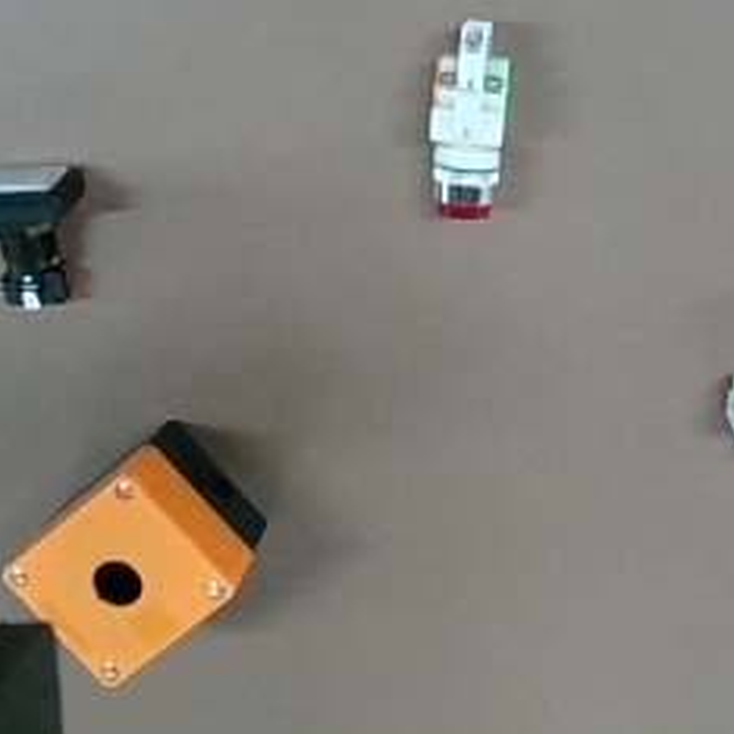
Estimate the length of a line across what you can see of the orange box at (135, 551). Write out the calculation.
True span ≈ 7.4 cm
Opposite edges: (85, 492), (197, 623)
Apparent span = √((197 - 85)² + (623 - 492)²) = 172 px
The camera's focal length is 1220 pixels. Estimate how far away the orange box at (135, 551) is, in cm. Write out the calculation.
Distance = focal length · true span / apparent span = 1220 · 7.4 / 172 = 52.5 cm
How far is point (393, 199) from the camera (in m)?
0.543
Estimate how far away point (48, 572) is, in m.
0.524
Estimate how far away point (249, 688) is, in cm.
59.7
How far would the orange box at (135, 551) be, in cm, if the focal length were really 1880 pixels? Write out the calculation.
Distance = focal length · true span / apparent span = 1880 · 7.4 / 172 = 80.9 cm
